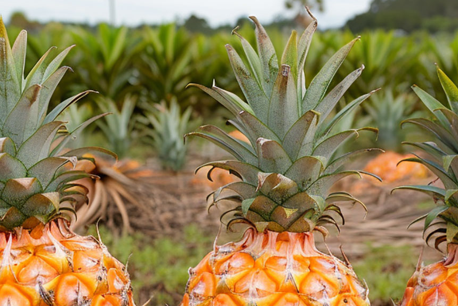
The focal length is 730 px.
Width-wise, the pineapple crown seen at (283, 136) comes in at 11cm.
